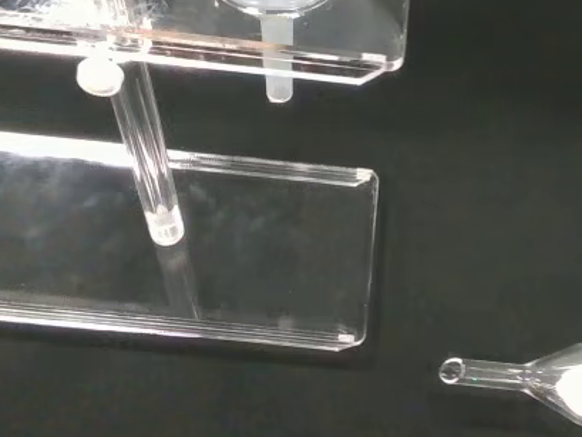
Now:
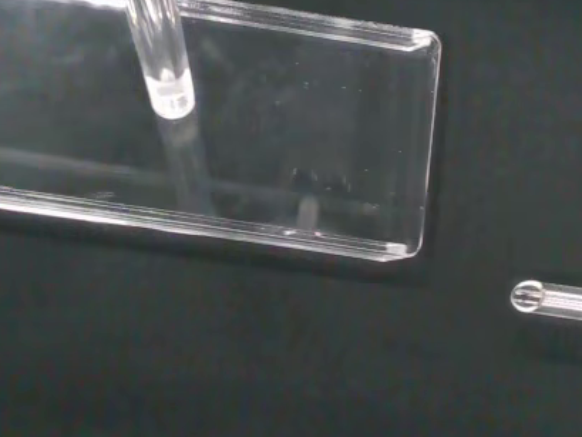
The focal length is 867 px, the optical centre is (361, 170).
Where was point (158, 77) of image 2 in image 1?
[154, 211]
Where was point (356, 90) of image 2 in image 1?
[313, 216]
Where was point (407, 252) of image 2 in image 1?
[355, 341]
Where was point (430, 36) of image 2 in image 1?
[370, 173]
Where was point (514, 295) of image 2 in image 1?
[441, 370]
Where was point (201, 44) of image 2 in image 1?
[189, 187]
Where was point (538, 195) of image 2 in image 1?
[461, 292]
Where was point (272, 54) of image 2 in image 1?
[246, 193]
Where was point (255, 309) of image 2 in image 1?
[233, 393]
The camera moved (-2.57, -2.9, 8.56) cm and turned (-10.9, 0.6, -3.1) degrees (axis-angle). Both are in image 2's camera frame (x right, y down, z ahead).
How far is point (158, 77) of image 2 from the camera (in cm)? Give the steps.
In image 1: (154, 211)
Lens distortion: small
Corrected for the turn = (154, 211) rotated by (10.9, -0.6, 3.1) degrees = (145, 33)
Disparity in y = 33 - 77 = -44 px
Pixels from centre = 33 - 170 = -137 px
Depth = (focal length × move down - pixels from centre × move ahead) / disparity = (867 × (-2.9) - (-137) × 8.56) / (-44) = (-2514.3 - (-1172.72)) / (-44) = -1341.58 / (-44) = 30.5 cm
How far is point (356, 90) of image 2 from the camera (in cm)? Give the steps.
In image 1: (313, 216)
Lens distortion: small
Corrected for the turn = (313, 216) rotated by (10.9, -0.6, 3.1) degrees = (305, 47)
Disparity in x = 305 - 356 = -51 px
Pixels from centre = 305 - 361 = -56 px
Depth = (focal length × move right - pixels from centre × move ahead) / disparity = (867 × (-2.57) - (-56) × 8.56) / (-51) = (-2228.19 - (-479.36)) / (-51) = -1748.83 / (-51) = 34.3 cm
